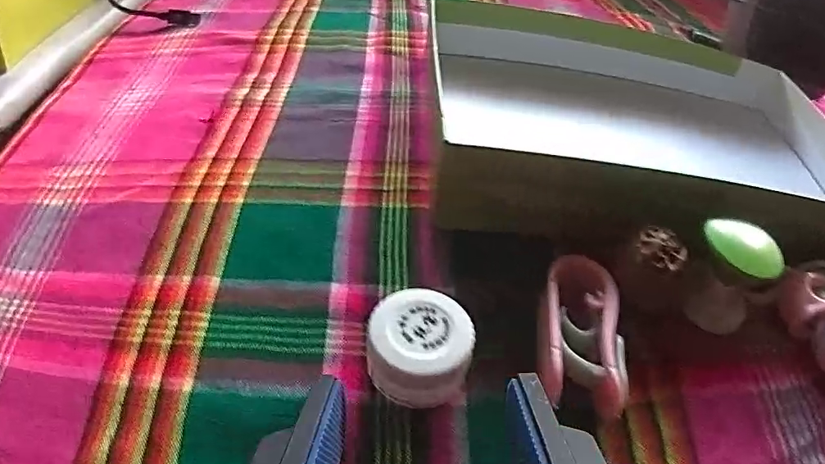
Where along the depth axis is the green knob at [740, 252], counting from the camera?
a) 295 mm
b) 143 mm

b

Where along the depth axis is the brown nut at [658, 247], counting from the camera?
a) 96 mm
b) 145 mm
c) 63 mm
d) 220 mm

b

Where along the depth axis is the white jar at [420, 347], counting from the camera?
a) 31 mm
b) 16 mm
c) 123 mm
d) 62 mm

c

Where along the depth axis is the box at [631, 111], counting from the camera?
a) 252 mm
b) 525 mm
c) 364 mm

a

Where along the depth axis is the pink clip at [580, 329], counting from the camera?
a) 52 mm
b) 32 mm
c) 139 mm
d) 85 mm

c

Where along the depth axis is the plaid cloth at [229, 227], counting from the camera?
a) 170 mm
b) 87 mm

a

